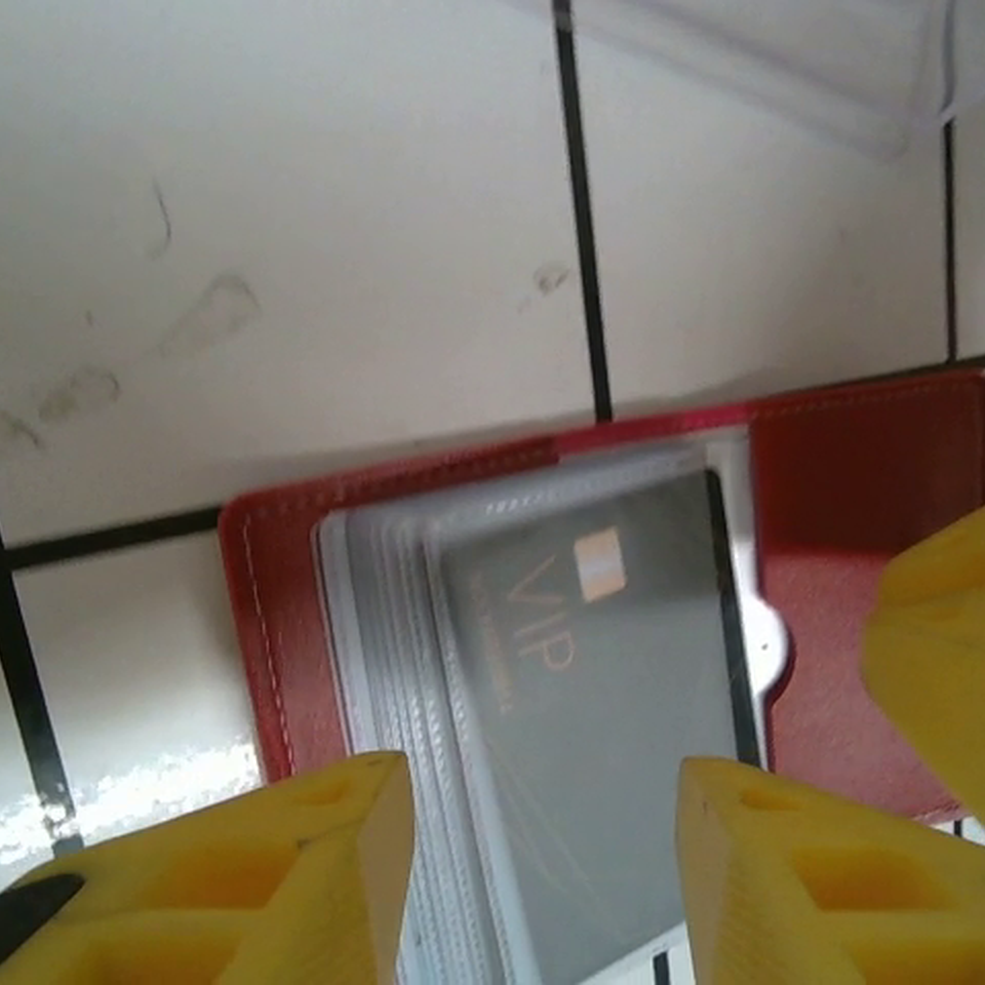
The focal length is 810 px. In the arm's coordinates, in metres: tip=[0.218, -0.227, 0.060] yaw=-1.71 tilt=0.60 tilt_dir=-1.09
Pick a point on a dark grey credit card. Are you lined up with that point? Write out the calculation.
Dark grey credit card: pixel (600, 678)
Spot straight below the gripper: (412, 679)
Gap right in the image ≈ 0.034 m
Gap up in the image ≈ -0.005 m
Image right, in the arm's axes = (cos(yaw), sin(yaw)) = (cos(-1.71), sin(-1.71)) = (-0.139, -0.990)
Image up, in the arm's axes = (-sin(yaw), cos(yaw)) = (0.990, -0.139)
Move = gap right × image right + gap up × image up = 0.034 × (-0.139, -0.990) + (-0.005) × (0.990, -0.139) = (-0.010, -0.033) m
Goal = tip + move = (0.218, -0.227) + (-0.010, -0.033) = (0.208, -0.260) m
Length of the move = √((-0.010)² + (-0.033)²) = 0.034 m
Lined up (within 0.02 m)? 0.034 ≥ 0.02, so no
